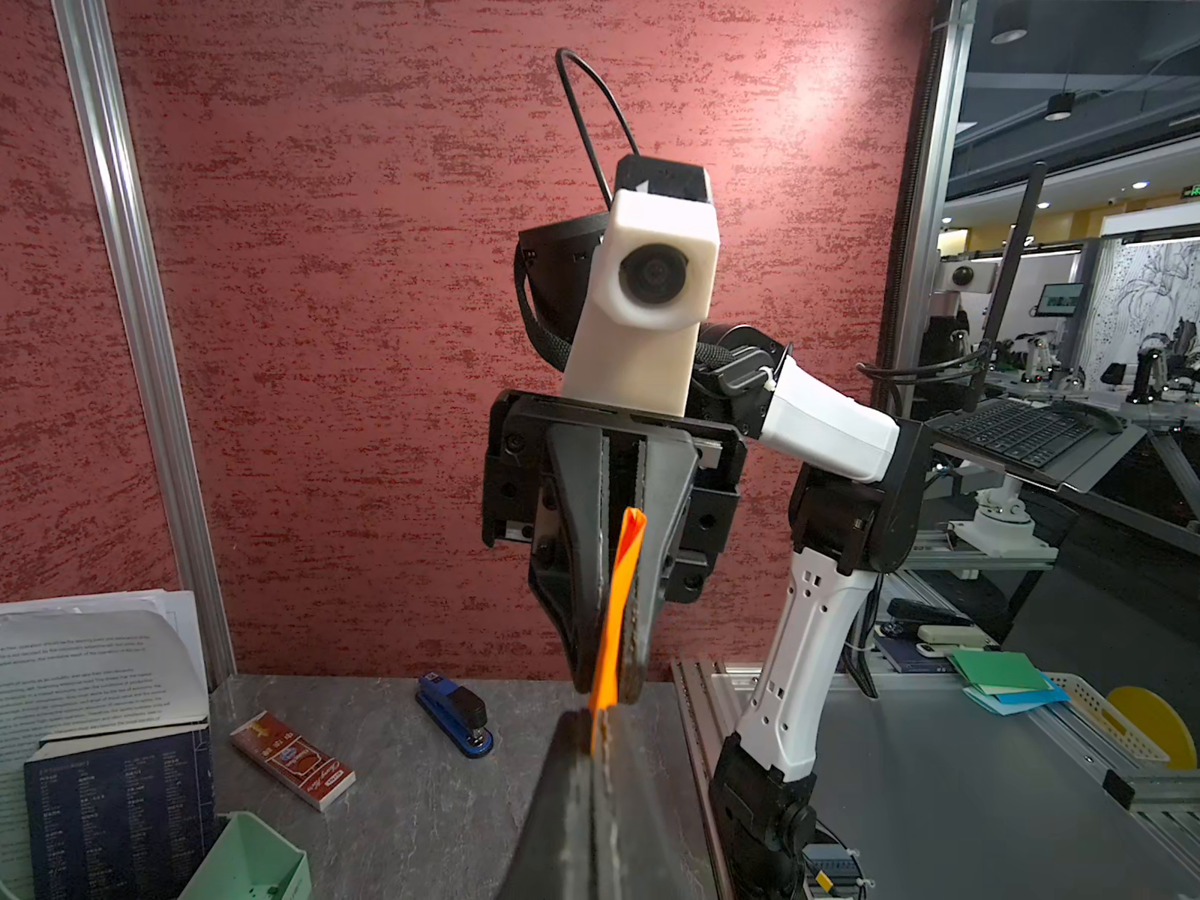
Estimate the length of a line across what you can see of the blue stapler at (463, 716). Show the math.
True span: about 14.4 cm
Endpoints: (426, 675), (491, 748)
Span in pixels = sqrt((491 - 426)^2 + (748 - 675)^2) = 98 px
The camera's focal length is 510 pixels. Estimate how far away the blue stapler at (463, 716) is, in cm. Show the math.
Distance = focal length * true span / span in pixels = 510 * 14.4 / 98 = 74.9 cm
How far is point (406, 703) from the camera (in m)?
0.757
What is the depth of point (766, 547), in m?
0.796
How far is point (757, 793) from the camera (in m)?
0.470
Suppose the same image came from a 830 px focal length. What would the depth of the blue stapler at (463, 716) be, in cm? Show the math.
Distance = focal length * true span / span in pixels = 830 * 14.4 / 98 = 122.0 cm
